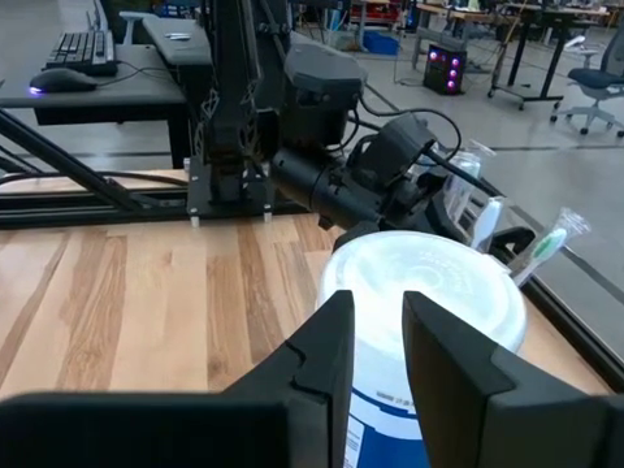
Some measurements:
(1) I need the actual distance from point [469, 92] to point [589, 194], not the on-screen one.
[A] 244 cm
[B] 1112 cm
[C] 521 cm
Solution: A
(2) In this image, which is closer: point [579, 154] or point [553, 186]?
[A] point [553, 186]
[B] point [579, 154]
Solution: A
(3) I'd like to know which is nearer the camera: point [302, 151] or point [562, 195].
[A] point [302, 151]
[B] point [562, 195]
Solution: A
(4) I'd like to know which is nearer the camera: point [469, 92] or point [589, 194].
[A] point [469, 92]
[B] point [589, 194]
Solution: B
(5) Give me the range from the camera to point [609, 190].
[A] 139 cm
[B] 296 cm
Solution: B
